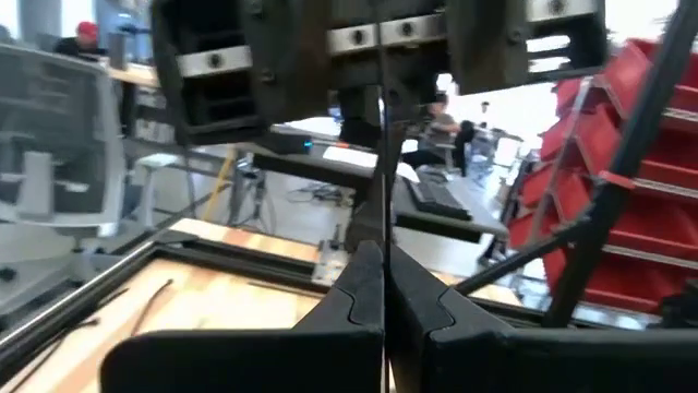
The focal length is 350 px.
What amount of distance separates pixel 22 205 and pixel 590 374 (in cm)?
179.4

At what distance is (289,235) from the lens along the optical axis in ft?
8.469

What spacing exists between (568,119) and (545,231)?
2.262 ft

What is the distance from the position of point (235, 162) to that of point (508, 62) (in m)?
0.979

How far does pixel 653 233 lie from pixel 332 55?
2.210 m

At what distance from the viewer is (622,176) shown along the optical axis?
0.546 meters

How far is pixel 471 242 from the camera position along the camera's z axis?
3.234 feet

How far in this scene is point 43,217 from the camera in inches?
52.15

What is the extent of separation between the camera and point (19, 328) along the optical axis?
1.332 ft

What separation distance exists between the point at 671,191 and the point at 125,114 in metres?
3.560

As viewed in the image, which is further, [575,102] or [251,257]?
[575,102]

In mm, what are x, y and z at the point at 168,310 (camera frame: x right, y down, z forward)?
(-264, 159, 505)

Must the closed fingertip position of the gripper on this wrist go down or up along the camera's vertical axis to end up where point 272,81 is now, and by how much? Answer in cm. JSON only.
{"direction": "up", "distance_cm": 6.5}

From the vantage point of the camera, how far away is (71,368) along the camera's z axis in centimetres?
38.6

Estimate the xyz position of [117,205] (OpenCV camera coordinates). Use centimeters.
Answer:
(-95.2, 2.4, 142.1)

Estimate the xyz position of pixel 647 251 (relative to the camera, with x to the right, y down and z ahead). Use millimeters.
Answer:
(1464, 256, 1731)

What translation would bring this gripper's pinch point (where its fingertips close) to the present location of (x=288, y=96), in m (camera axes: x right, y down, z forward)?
(-0.035, -0.060, 0.030)

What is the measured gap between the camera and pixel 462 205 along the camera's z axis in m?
1.031

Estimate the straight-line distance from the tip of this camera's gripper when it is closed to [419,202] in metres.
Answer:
0.898

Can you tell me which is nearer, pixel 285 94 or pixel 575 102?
pixel 285 94

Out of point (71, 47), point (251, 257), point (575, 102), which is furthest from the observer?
point (71, 47)

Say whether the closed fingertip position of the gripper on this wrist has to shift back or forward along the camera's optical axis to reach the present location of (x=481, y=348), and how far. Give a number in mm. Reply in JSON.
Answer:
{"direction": "back", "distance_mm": 66}

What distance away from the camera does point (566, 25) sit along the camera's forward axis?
14.9 centimetres

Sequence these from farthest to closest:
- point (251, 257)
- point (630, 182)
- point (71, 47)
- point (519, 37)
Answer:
point (71, 47) > point (251, 257) > point (630, 182) > point (519, 37)

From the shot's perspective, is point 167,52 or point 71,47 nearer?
point 167,52

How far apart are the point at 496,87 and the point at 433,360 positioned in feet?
0.364

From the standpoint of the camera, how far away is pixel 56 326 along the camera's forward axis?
423 mm
